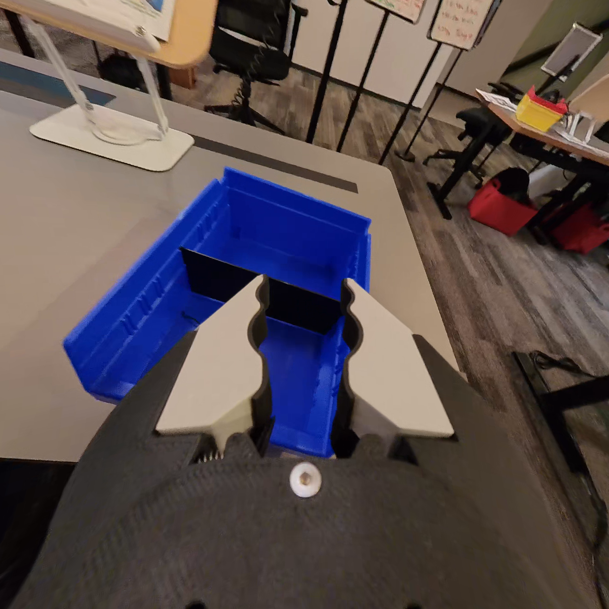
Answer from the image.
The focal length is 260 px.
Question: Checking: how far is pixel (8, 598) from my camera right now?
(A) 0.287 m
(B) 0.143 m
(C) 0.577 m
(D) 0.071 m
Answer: (A) 0.287 m

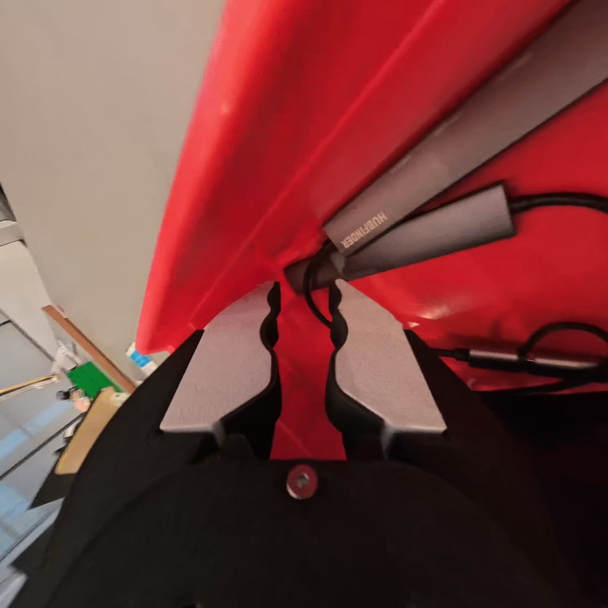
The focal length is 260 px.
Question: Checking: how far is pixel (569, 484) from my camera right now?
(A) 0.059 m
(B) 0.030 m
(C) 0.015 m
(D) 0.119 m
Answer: (D) 0.119 m

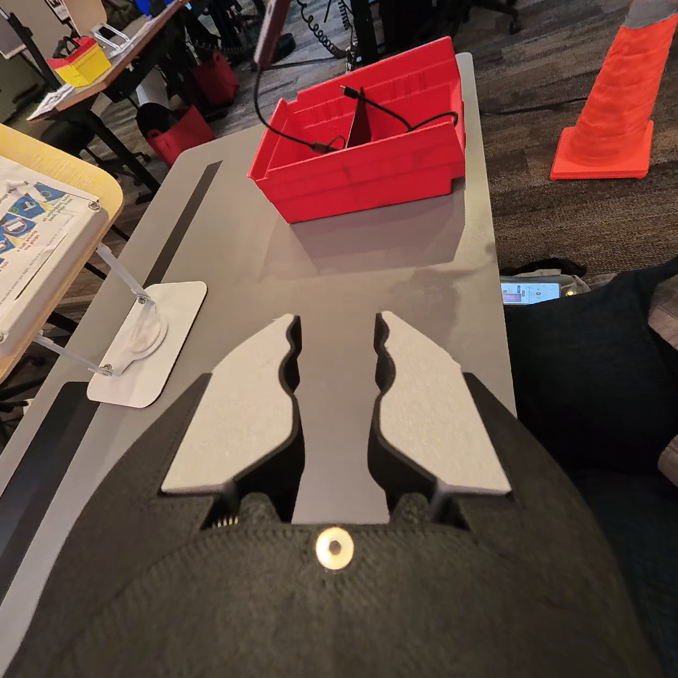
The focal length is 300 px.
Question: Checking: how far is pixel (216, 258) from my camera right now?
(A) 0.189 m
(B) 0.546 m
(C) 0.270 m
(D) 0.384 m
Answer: (B) 0.546 m

